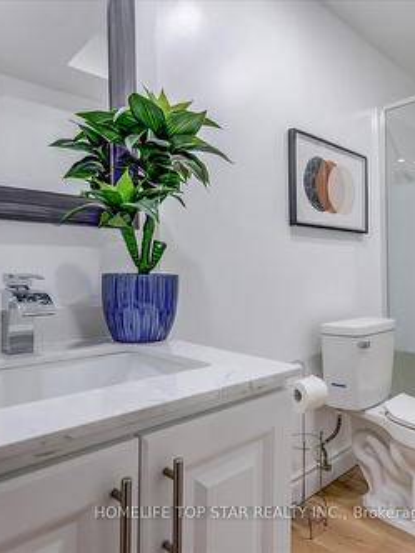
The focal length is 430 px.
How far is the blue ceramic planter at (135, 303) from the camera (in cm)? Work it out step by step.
Endpoints: (101, 305), (177, 305)
Physical size ≈ 18.8 cm
Size in pixels = 177 - 101 = 76 px
Distance = focal length * physical size / size in pixels = 430 * 18.8 / 76 = 106.4 cm
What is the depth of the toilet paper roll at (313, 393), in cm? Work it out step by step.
Endpoints: (311, 374), (311, 410)
Physical size ≈ 10.4 cm
Size in pixels = 410 - 374 = 36 px
Distance = focal length * physical size / size in pixels = 430 * 10.4 / 36 = 124.2 cm
